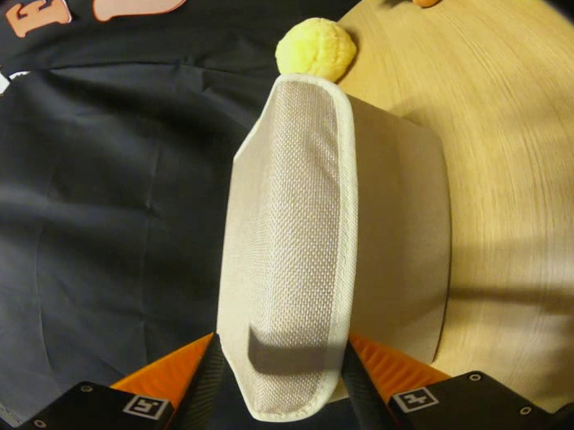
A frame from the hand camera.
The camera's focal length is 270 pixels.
Tell me how far into the scene the yellow plush ball at x=316, y=49 sits, measured from the camera.

Approximately 39.7 cm.

how far away is the spot at pixel x=88, y=335 from the camera in this shot

Approximately 58.3 cm.

Estimate the true distance between the spot at pixel x=88, y=335 and the yellow plush ball at x=316, y=49.

Approximately 105.1 cm.

How far is the spot at pixel x=476, y=234 from me, looking through this camera?

Approximately 19.3 cm.

